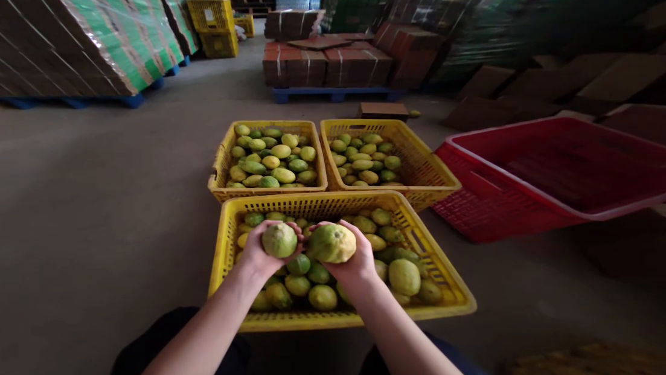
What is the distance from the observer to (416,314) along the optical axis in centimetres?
38.9

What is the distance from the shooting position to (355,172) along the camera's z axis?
852 millimetres

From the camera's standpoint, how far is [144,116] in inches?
42.60

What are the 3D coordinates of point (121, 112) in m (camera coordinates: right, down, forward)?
(-1.534, -0.745, 1.067)

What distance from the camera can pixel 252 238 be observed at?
0.874 ft

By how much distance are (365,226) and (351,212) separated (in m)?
0.113

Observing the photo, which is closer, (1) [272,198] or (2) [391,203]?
(1) [272,198]

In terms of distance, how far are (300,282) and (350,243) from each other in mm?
301

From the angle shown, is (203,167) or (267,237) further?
(203,167)

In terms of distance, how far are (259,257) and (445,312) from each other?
37.3cm

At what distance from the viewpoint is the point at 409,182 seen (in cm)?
89.3

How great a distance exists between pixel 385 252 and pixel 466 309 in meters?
0.190

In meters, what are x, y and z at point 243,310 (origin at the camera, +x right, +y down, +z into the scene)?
(-0.116, 0.216, 0.229)

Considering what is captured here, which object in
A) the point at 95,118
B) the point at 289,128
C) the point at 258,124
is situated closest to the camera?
the point at 258,124

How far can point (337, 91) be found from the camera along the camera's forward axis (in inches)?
56.95

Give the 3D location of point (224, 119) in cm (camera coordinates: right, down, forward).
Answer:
(-78.9, -67.3, 126.0)

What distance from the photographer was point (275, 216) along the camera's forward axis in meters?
0.543

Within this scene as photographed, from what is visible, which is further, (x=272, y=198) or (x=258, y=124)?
(x=258, y=124)

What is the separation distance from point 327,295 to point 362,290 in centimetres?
22.0

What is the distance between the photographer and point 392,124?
0.910 meters

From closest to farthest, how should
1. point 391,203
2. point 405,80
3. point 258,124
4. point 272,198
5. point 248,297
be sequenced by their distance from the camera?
point 248,297 < point 272,198 < point 391,203 < point 258,124 < point 405,80

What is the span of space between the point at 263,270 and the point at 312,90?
156.3cm

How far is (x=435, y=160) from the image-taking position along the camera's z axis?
74.9 centimetres
